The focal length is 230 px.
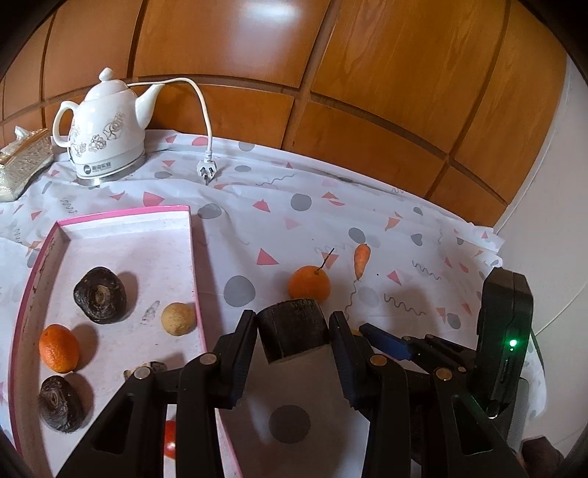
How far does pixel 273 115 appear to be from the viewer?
38.3cm

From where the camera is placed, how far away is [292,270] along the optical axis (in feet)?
0.83

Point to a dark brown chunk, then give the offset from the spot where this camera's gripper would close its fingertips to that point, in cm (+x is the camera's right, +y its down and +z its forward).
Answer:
(291, 325), offset (0.0, -0.2, -2.7)

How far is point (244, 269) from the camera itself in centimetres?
22.0

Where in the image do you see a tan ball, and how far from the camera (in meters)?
[178,318], 0.149 meters

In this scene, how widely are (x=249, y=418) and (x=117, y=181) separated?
1.191ft

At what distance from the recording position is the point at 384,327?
233 mm

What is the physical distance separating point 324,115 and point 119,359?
19.30 inches

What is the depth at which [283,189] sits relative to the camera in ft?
1.19

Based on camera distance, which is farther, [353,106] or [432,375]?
[353,106]

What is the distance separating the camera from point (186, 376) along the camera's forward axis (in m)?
0.07

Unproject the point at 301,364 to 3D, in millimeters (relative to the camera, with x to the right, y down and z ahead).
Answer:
(9, 91, 175)

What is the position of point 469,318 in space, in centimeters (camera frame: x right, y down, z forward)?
(30.5, 10.7, 28.5)

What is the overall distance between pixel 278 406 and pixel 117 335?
0.14m

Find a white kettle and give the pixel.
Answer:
(106,136)

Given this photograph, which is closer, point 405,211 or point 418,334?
point 418,334

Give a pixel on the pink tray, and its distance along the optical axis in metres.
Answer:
(125,214), 0.201 metres

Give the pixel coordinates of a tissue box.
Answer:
[22,162]

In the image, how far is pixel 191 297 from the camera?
0.612 feet

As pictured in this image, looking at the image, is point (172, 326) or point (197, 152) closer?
point (172, 326)

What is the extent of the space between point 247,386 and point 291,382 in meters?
0.04

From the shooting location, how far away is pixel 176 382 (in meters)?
0.07
